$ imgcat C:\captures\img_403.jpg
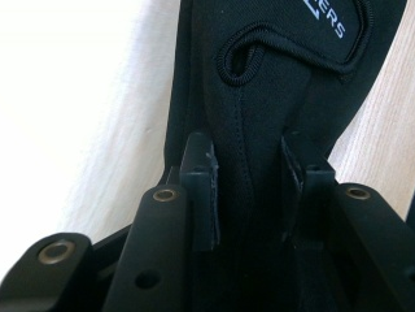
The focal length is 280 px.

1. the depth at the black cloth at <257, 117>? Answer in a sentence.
The camera is separated from the black cloth at <257, 117> by 79mm.
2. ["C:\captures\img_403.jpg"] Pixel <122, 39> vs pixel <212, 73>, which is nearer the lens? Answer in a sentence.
Measured from the camera, the closer of pixel <122, 39> and pixel <212, 73> is pixel <212, 73>.
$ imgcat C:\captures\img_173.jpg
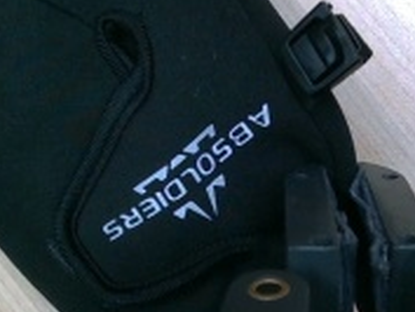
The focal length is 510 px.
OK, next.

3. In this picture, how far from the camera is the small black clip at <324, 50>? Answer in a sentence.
The small black clip at <324, 50> is at a depth of 93mm.
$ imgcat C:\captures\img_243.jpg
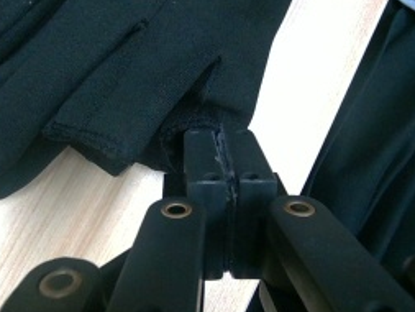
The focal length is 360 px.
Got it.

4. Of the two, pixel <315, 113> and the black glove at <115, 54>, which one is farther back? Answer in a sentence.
Ranking pixel <315, 113> and the black glove at <115, 54> by depth, the farther comes out as pixel <315, 113>.
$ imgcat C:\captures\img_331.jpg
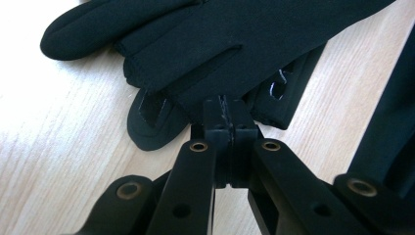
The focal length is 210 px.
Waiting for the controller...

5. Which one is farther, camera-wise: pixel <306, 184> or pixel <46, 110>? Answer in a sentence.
Of pixel <306, 184> and pixel <46, 110>, the one sitting further away is pixel <46, 110>.
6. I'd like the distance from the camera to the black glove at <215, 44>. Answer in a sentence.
In this image, the depth of the black glove at <215, 44> is roughly 107mm.
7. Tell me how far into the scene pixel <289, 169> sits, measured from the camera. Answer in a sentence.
The picture puts pixel <289, 169> at a depth of 63mm.
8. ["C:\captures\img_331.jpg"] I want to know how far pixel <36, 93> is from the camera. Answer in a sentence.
As far as I can tell, pixel <36, 93> is 109mm from the camera.
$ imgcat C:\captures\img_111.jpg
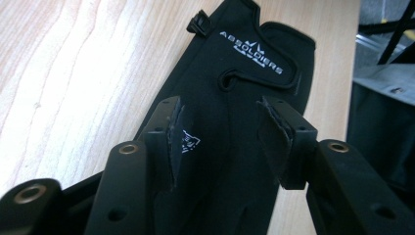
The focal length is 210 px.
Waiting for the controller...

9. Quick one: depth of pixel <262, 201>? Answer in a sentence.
The estimated depth of pixel <262, 201> from the camera is 148mm.
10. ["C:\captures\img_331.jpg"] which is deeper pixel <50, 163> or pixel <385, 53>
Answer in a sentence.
Of pixel <50, 163> and pixel <385, 53>, the one with the larger depth is pixel <385, 53>.
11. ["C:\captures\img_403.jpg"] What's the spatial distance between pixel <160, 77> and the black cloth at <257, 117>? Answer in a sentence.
distance from pixel <160, 77> to the black cloth at <257, 117> is roughly 93mm
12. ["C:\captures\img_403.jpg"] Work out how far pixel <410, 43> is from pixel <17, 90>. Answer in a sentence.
Going straight from pixel <410, 43> to pixel <17, 90> covers 227mm.
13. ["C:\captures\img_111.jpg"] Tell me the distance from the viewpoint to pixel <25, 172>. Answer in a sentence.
Pixel <25, 172> is at a depth of 135mm.
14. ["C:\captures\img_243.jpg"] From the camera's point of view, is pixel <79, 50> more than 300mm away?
no
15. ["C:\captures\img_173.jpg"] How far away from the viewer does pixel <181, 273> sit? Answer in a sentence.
The range from the camera to pixel <181, 273> is 106mm.
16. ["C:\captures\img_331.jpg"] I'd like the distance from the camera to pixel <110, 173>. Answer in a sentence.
Looking through the camera, pixel <110, 173> is about 118mm away.
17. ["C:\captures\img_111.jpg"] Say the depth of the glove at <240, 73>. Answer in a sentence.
The distance between the lens and the glove at <240, 73> is 151mm.
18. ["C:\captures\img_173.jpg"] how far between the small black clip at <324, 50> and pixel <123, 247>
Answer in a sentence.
The distance separating the small black clip at <324, 50> and pixel <123, 247> is roughly 57mm.
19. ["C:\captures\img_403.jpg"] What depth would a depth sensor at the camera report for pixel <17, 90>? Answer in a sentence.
The z-distance from the camera to pixel <17, 90> is 153mm.
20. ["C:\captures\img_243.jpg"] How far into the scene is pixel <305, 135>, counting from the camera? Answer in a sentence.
The distance between the camera and pixel <305, 135> comes out to 187mm.
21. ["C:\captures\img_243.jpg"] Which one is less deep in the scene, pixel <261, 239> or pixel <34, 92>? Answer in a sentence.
Of pixel <261, 239> and pixel <34, 92>, nearest the camera position is pixel <261, 239>.
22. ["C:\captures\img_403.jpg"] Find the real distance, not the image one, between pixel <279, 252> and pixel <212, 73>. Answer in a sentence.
The distance of pixel <279, 252> from pixel <212, 73> is about 63mm.
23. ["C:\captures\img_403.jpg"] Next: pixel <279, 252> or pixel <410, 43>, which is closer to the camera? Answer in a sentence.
Of pixel <279, 252> and pixel <410, 43>, the shallower in depth is pixel <279, 252>.
